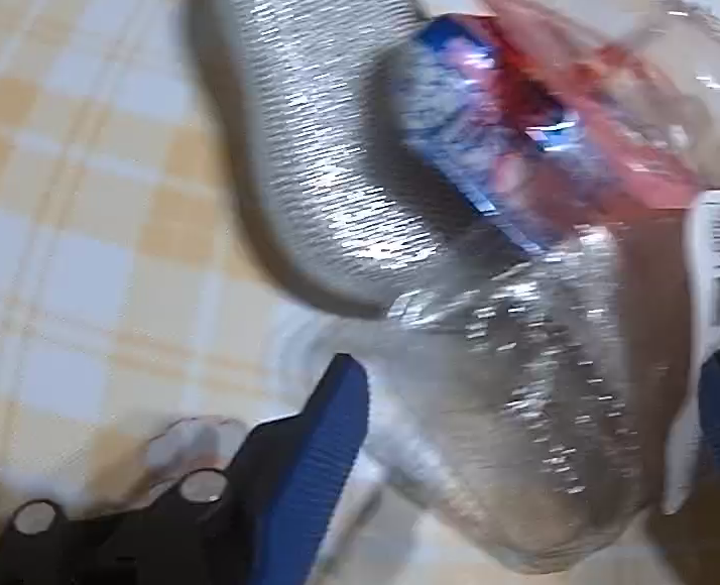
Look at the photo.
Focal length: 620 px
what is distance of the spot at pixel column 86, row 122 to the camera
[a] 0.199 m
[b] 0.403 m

a

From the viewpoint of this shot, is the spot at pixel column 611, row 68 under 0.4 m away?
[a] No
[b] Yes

b

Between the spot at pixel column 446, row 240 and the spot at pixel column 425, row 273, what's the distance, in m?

0.017 m

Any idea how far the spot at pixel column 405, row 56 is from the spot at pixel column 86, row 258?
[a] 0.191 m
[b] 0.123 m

b

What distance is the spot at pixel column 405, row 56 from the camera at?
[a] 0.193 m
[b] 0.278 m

a

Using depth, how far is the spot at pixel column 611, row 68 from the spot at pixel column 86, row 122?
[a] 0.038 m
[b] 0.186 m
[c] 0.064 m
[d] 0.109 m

b

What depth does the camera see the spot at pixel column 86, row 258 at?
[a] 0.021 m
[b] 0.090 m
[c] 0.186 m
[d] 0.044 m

c

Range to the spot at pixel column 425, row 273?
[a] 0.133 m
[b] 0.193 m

b

